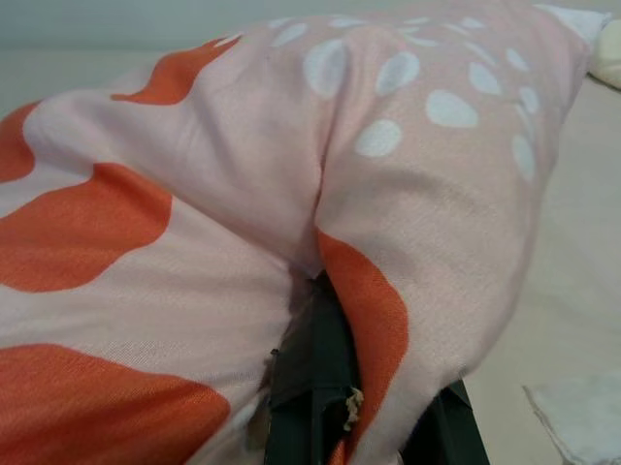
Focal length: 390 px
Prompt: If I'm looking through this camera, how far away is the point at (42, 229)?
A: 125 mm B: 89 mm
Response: B: 89 mm

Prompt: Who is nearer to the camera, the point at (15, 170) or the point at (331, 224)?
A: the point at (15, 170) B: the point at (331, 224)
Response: B: the point at (331, 224)

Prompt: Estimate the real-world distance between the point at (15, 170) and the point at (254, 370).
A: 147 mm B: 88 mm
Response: B: 88 mm

